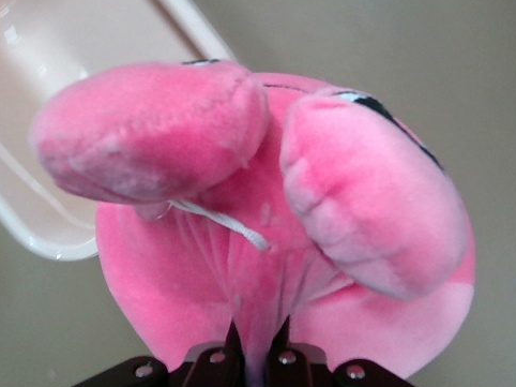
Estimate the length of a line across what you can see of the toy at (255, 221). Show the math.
True size ≈ 12.6 cm
Endpoints: (114, 298), (414, 136)
Size in the image = √((414 − 114)² + (298 − 136)²) = 341 px
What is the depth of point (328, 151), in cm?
12.2
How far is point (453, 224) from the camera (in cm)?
11.8
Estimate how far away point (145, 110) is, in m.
0.117
